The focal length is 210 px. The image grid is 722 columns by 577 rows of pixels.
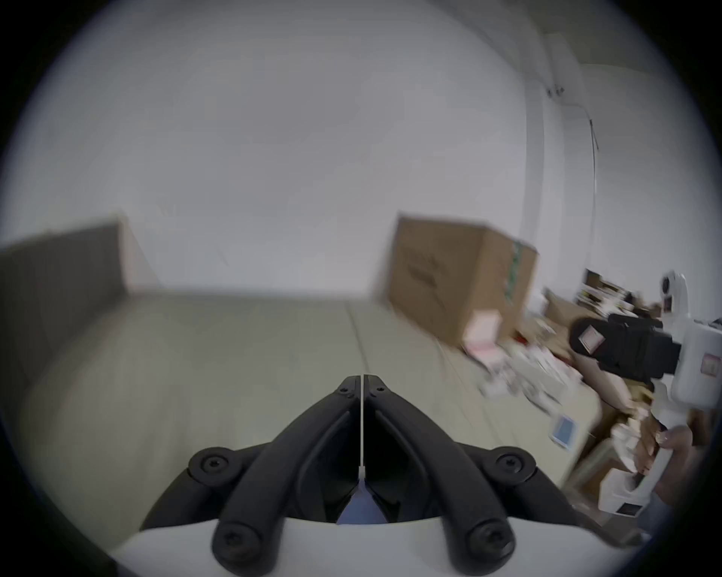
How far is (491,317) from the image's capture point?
777 mm

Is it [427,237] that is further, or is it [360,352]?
[427,237]

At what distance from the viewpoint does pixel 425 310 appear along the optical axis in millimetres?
1017

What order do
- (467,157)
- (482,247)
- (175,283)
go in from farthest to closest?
(467,157) → (175,283) → (482,247)

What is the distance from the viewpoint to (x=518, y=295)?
82.2 cm

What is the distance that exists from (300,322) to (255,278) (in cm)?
33.2

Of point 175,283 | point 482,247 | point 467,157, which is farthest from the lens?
point 467,157

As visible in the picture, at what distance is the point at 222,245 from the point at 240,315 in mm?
348

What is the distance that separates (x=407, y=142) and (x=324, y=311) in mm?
1065

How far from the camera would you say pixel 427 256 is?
39.73 inches

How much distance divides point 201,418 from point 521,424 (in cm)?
81.0

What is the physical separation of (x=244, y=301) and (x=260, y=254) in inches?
10.01

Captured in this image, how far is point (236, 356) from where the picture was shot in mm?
579

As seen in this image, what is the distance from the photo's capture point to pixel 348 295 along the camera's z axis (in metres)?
1.189

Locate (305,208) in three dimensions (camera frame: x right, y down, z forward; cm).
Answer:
(-27.4, -39.6, 97.5)

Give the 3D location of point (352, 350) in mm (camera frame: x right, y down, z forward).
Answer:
(-33, 220, 746)

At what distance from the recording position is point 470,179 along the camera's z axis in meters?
1.183

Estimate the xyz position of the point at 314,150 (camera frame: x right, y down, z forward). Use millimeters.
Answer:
(-234, -693, 900)

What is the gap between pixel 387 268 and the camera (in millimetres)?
1233

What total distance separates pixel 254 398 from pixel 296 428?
490mm

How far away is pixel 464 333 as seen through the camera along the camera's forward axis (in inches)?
30.31

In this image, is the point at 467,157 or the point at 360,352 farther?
the point at 467,157
